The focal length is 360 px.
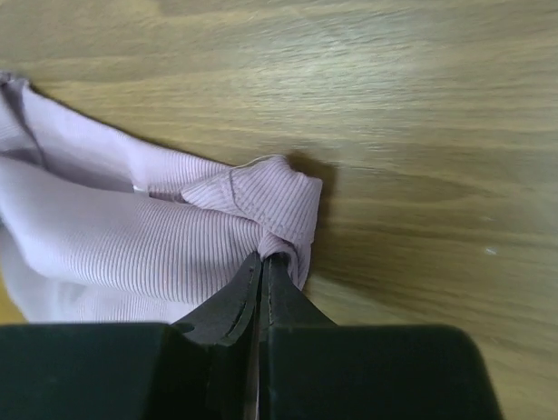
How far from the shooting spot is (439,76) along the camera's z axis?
105 millimetres

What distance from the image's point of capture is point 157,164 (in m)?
0.168

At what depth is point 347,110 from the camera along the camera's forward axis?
0.400ft

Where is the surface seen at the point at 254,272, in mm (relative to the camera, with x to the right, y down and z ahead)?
(-8, 20, 117)

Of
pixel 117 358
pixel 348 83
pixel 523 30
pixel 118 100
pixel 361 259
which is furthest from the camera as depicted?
pixel 118 100

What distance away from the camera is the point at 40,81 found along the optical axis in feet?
0.672

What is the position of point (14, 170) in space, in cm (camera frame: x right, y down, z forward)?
(-13.8, -2.1, 18.4)

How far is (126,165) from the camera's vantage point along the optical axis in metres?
0.179

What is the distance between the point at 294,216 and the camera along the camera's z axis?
0.130m

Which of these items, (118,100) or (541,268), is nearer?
(541,268)

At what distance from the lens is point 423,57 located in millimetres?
105

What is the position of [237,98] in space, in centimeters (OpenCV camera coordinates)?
(-1.7, -4.4, 14.2)

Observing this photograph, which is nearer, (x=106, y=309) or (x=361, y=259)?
(x=361, y=259)

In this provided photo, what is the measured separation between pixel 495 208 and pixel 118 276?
14.6 centimetres

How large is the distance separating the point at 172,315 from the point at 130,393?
0.153 meters

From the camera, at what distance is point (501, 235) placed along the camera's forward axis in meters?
0.112

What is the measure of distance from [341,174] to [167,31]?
93 millimetres

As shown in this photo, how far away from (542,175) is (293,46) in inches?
3.41

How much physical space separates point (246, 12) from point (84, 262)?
0.404 feet

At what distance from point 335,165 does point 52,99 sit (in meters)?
0.175

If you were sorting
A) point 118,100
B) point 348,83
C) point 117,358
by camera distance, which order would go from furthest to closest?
1. point 118,100
2. point 348,83
3. point 117,358

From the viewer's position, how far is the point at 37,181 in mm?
183

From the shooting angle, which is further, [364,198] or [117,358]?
[364,198]
